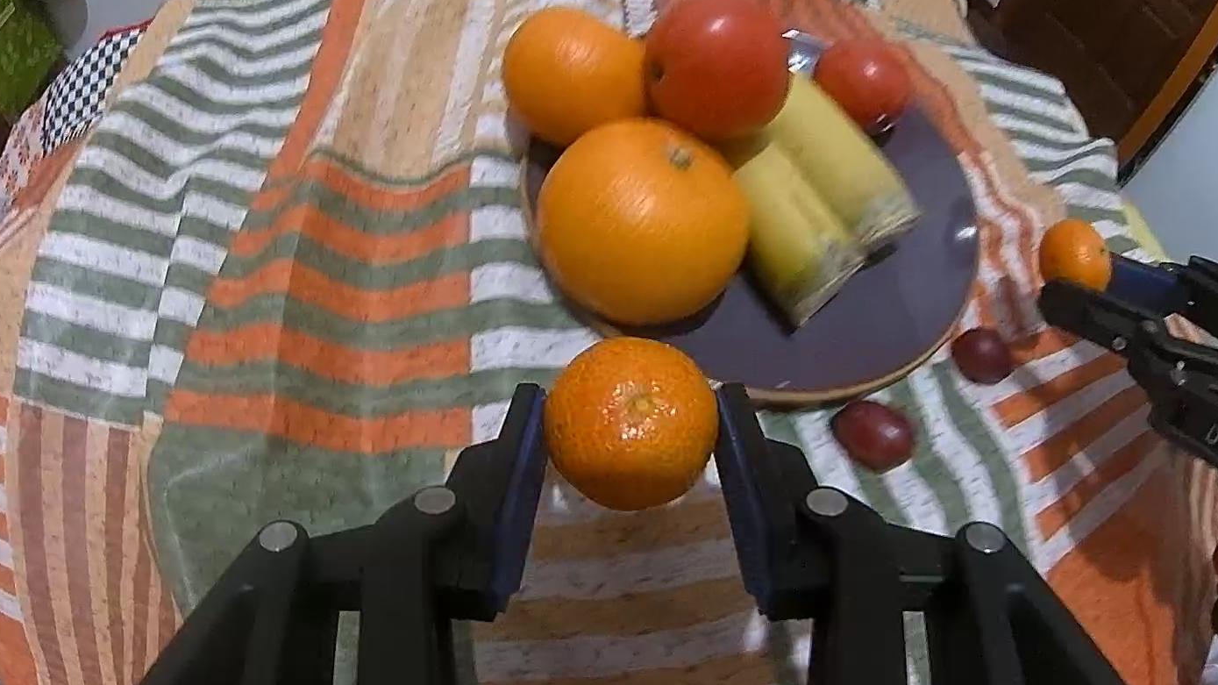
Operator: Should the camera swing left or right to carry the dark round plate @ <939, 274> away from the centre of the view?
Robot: left
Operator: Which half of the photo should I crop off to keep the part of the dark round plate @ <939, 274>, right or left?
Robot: left
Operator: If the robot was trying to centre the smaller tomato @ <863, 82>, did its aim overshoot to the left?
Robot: yes
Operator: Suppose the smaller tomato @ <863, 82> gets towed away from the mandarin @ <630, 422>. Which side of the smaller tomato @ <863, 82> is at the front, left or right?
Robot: right
